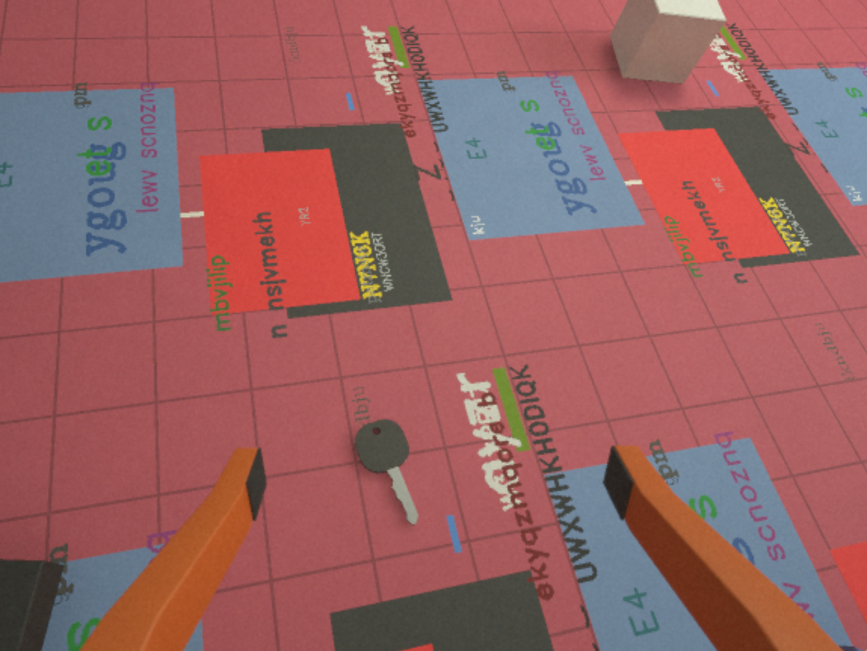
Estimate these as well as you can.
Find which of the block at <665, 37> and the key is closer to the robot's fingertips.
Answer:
the key
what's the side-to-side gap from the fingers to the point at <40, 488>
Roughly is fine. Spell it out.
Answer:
left seventeen centimetres
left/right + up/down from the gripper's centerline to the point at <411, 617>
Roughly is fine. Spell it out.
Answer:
left zero centimetres / down ten centimetres
